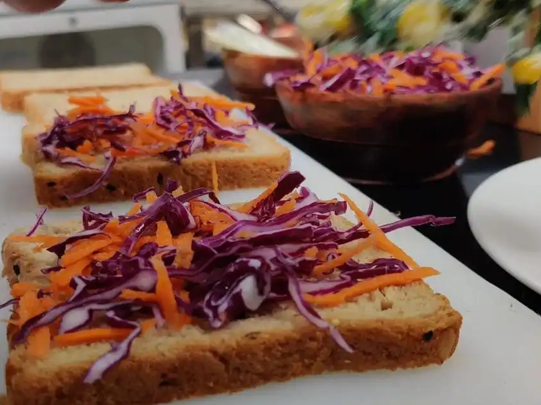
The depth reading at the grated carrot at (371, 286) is 26 cm.
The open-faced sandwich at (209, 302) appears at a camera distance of 25 cm.
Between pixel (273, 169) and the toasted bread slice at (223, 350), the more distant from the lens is pixel (273, 169).
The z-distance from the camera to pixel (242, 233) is 27 cm.
